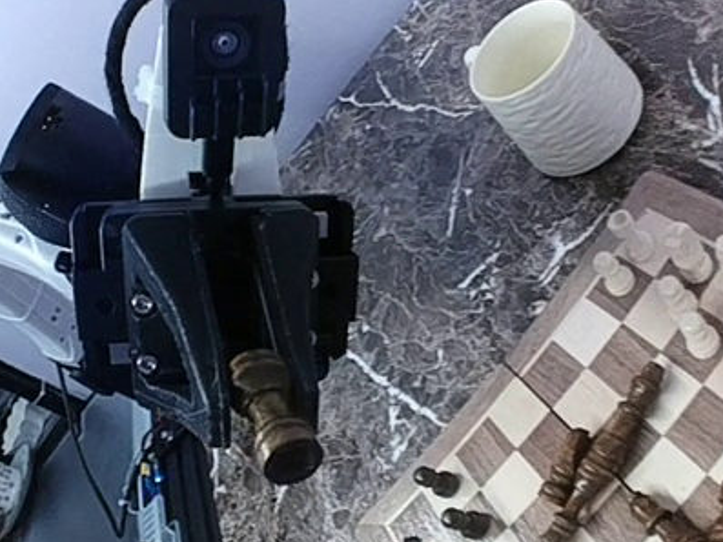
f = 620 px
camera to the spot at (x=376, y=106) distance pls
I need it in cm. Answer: About 69.8cm
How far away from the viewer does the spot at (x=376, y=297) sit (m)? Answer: About 0.527m
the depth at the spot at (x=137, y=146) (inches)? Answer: About 10.2in
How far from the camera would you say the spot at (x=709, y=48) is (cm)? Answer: About 37.3cm
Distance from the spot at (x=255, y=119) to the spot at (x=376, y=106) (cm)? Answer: About 53.5cm
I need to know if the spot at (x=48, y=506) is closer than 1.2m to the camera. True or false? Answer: True
